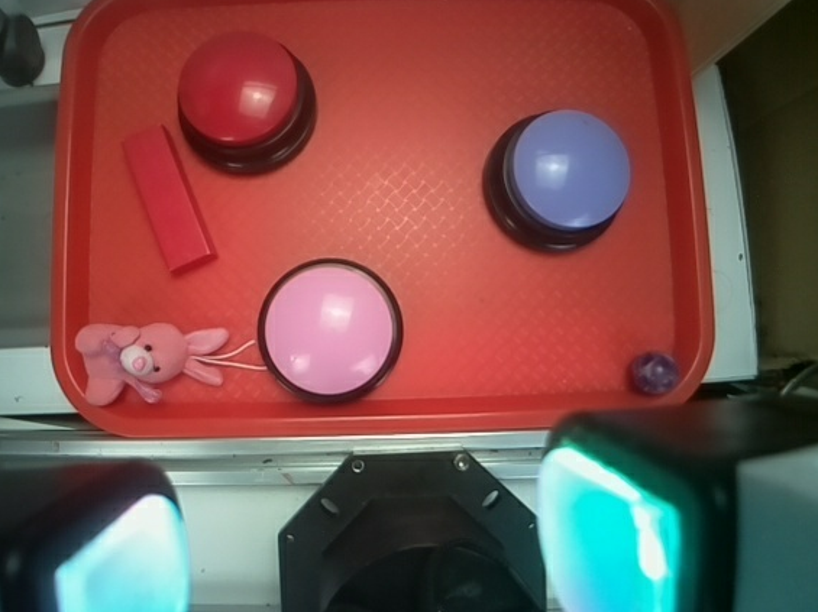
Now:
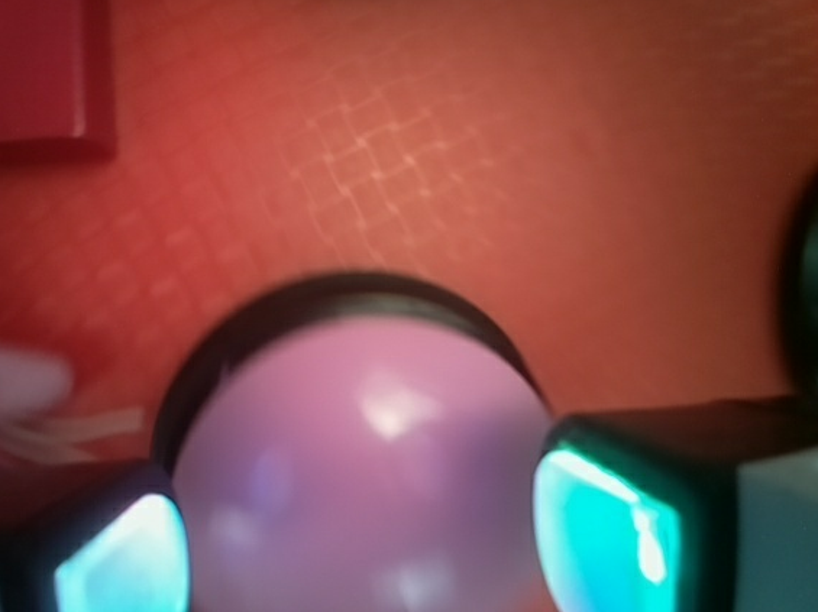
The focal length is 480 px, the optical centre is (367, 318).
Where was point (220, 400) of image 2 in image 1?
[271, 308]
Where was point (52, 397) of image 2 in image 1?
[223, 339]
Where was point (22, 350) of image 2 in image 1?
[208, 331]
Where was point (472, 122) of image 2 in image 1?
[332, 200]
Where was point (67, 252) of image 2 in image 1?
[213, 293]
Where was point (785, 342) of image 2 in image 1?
[508, 228]
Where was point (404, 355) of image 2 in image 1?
[317, 279]
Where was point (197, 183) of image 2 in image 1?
[247, 256]
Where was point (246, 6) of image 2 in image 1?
[243, 193]
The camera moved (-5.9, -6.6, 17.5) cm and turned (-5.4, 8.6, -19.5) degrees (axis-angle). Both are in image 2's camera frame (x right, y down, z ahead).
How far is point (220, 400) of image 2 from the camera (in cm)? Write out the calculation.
Match in image 1: (271, 308)
Lens distortion: small
Without the rotation = (271, 308) rotated by (5.4, -8.6, 19.5) degrees = (211, 216)
Parallax in y = 216 - 400 = -184 px
Pixels from centre = 216 - 318 = -102 px
Depth = (focal length * move down - pixels from centre * move ahead) / parallax = (480 * (-6.6) - (-102) * 17.5) / (-184) = (-3168 - (-1785)) / (-184) = -1383 / (-184) = 7.5 cm
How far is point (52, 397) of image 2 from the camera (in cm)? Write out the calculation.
Match in image 1: (223, 339)
Lens distortion: too large to triangulate
Estimated depth ≈ 9.4 cm
